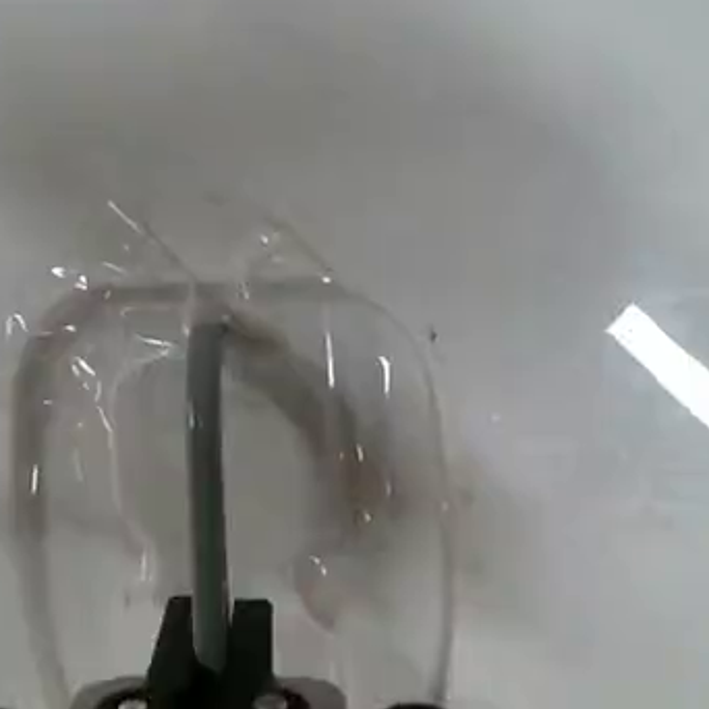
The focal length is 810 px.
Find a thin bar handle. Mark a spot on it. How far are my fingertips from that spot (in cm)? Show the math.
Where the fingertips would meet: at (226, 633), depth ≈ 15.6 cm
Thin bar handle: at (204, 450), depth ≈ 17.0 cm
Ahead = object depth - fingertip depth = 17.0 - 15.6 = 1.4 cm
Right of the fingertips ≈ -0.5 cm
Down from the fingertips ≈ -3.4 cm
Distance = √(ahead² + right² + down²) = √(1.4² + (-0.5)² + (-3.4)²) = 3.7 cm
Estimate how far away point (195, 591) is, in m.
0.161
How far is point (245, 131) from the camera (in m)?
0.167
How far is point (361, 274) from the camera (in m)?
0.169
